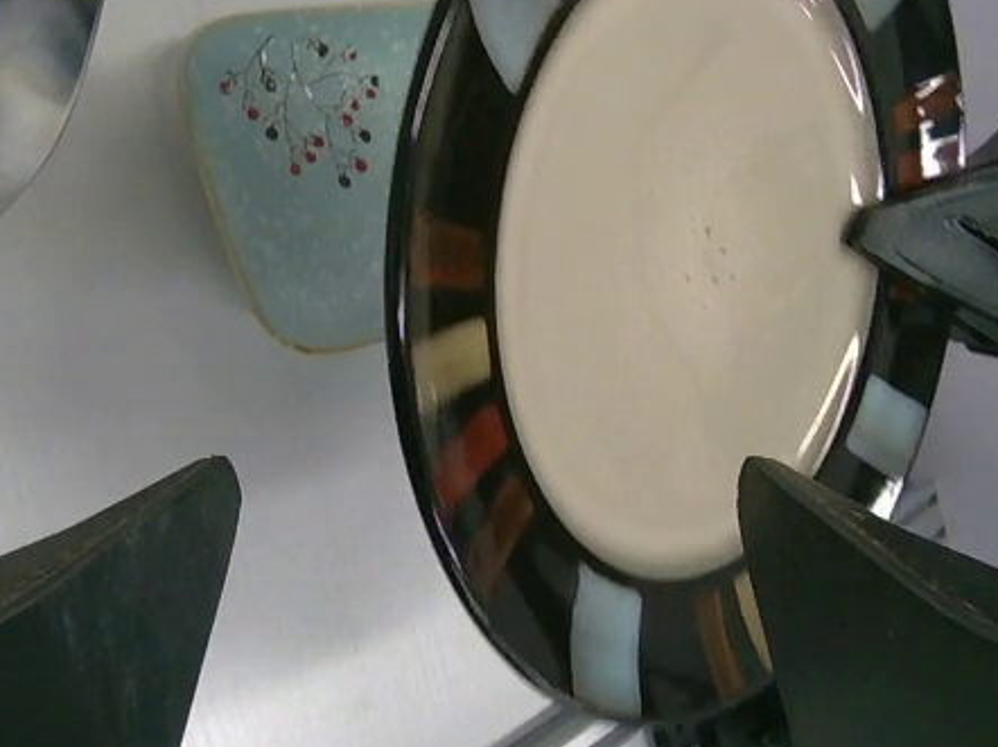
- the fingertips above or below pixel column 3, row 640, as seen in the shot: above
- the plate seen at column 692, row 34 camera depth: 0.203 meters
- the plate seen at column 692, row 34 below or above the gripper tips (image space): above
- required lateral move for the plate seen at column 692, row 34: right
